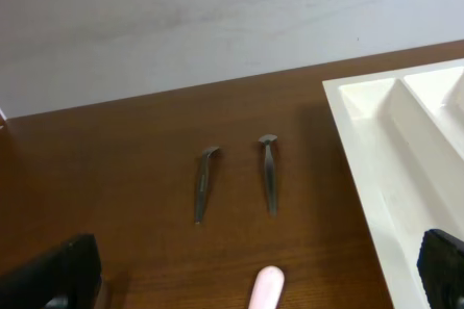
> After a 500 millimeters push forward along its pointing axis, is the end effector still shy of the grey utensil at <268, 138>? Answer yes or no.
No
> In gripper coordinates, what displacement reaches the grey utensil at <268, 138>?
8 millimeters to the right; 128 millimeters down; 312 millimeters forward
